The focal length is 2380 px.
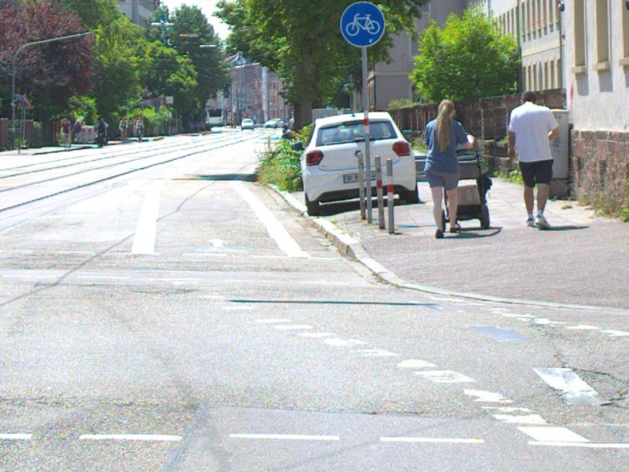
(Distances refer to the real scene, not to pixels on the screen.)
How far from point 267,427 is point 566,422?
66.8 inches

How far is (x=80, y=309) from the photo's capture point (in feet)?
61.5

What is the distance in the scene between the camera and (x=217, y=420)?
1185cm

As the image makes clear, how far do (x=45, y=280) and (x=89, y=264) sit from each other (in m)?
2.16

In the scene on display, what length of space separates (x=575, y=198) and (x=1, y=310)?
16931 mm

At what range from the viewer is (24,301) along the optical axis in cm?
1940

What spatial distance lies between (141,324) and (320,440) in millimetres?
6212

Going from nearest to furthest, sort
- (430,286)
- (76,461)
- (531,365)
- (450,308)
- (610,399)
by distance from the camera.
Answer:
(76,461) → (610,399) → (531,365) → (450,308) → (430,286)

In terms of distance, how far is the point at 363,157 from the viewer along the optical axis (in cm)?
3551

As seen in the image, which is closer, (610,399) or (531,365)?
(610,399)

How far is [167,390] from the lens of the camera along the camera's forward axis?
12940 mm

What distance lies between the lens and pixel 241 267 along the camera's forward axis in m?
24.2

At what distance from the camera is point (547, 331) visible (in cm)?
1707

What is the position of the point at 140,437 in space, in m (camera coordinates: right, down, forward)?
(-0.82, 0.95, 11.32)

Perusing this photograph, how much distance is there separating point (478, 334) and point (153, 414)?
4.85 meters

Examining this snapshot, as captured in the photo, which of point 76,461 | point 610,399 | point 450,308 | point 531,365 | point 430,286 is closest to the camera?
point 76,461

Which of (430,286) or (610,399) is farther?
(430,286)

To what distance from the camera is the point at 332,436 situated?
11412 mm

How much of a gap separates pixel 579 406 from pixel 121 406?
246 centimetres

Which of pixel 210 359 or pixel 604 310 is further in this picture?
pixel 604 310

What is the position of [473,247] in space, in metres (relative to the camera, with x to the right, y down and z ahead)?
(1.78, 0.12, 26.75)

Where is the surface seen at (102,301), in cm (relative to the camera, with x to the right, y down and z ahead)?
(-174, 53, 1956)

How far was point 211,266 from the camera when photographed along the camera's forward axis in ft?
79.3
